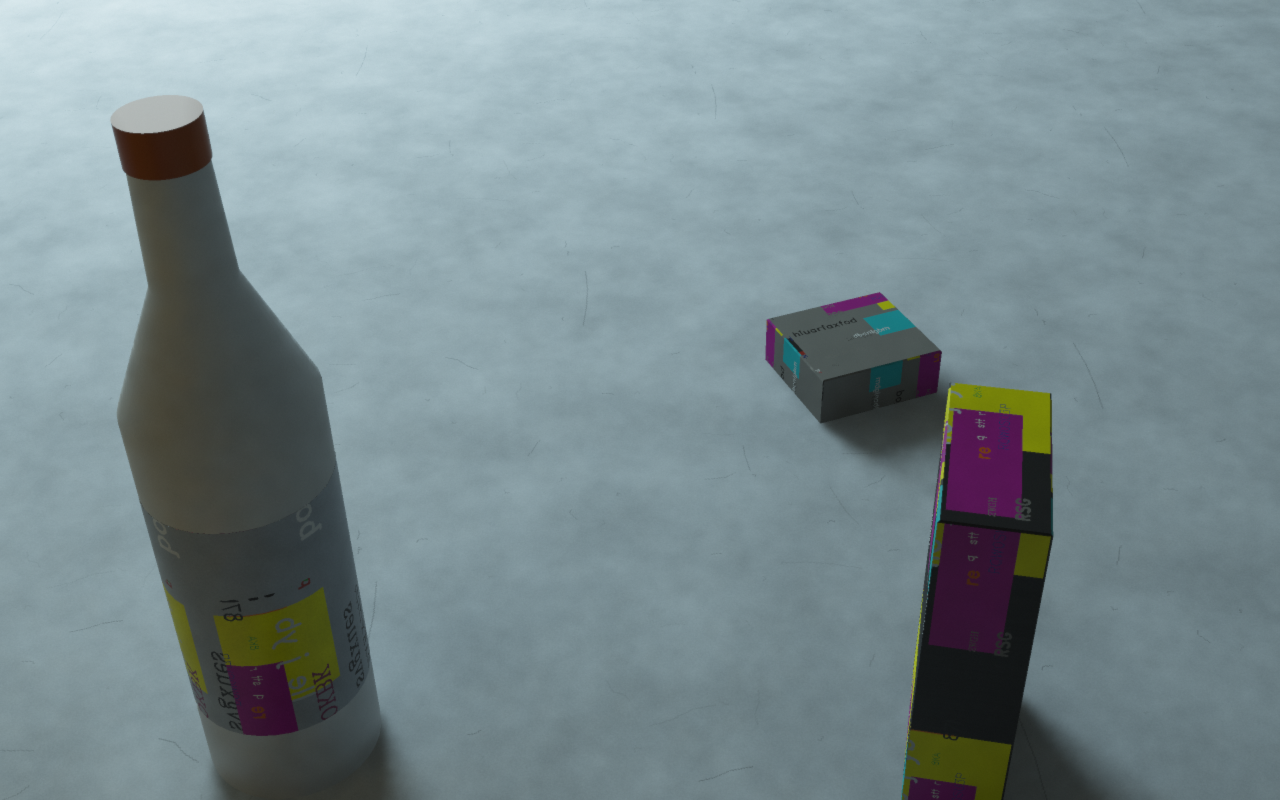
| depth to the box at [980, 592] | 21.3 inches |
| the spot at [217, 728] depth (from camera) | 24.4 inches |
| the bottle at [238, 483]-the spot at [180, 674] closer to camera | the bottle at [238, 483] |
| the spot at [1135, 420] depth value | 33.2 inches |
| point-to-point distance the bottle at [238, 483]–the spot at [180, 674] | 7.9 inches |
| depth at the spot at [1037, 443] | 22.1 inches |
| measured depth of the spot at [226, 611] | 22.4 inches |
